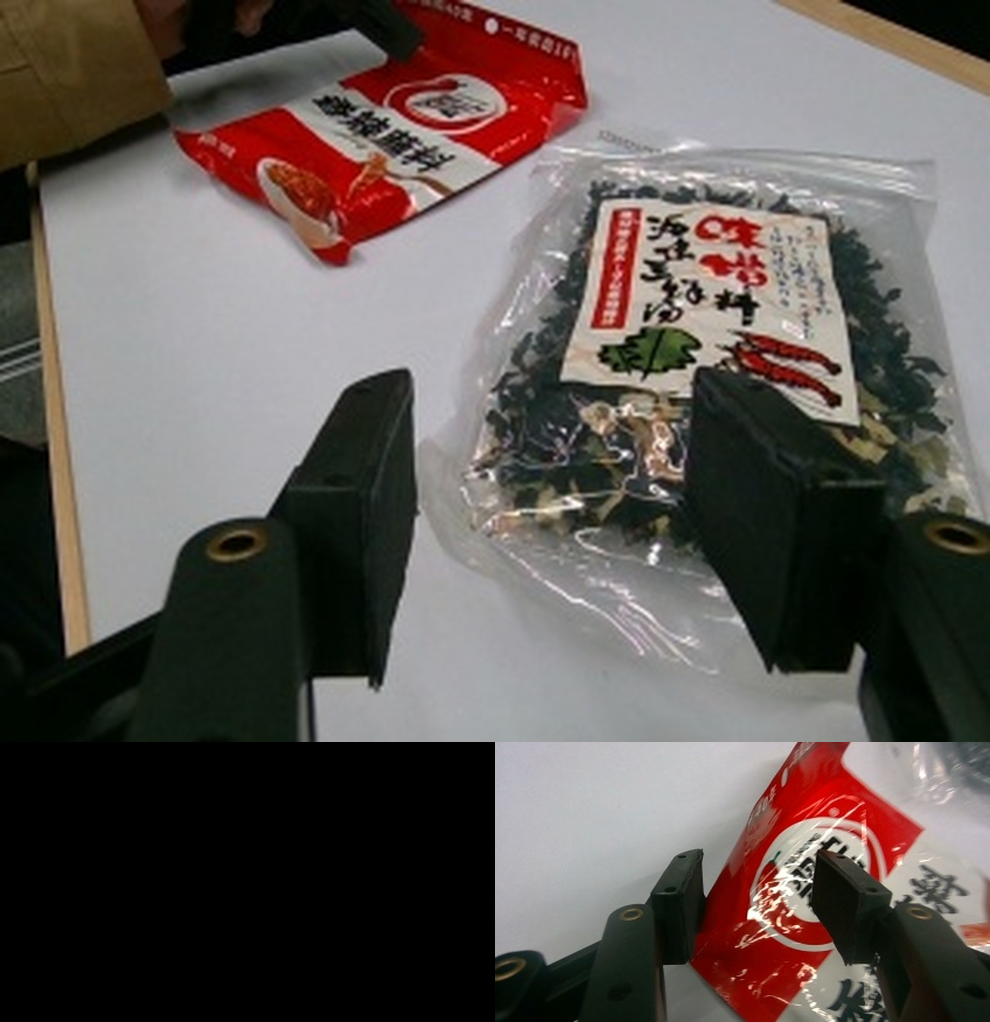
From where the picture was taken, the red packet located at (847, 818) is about 146 millimeters away.
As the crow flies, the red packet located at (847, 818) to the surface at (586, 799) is 144 millimeters.
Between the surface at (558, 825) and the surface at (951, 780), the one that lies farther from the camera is the surface at (951, 780).
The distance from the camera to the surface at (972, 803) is 171 millimeters.
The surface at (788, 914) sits 120 millimeters from the camera.
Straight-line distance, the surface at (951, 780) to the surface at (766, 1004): 191 millimeters.
